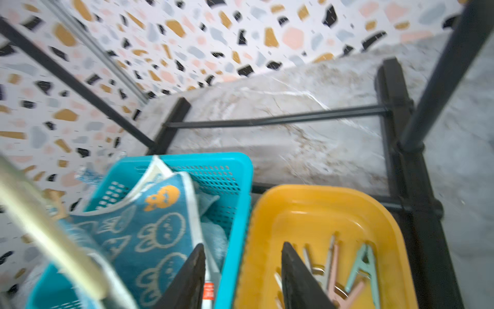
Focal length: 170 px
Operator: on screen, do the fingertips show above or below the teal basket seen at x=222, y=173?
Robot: Below
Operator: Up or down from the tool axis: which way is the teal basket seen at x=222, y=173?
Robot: Down
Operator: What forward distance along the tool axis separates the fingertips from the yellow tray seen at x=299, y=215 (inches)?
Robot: 5.6 inches
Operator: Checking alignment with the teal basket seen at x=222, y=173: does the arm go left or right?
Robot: Left
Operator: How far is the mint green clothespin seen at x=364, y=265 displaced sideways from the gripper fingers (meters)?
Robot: Right by 0.144 meters
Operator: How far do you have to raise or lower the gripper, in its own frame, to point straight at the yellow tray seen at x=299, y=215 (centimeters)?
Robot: Down by 11.6 centimeters
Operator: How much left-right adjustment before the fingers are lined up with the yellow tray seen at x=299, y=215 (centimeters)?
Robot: Right by 8.7 centimeters
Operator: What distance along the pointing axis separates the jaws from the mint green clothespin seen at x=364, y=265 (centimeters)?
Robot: 6.8 centimeters
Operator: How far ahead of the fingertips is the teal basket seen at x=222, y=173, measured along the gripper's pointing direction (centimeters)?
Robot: 18.7 centimeters
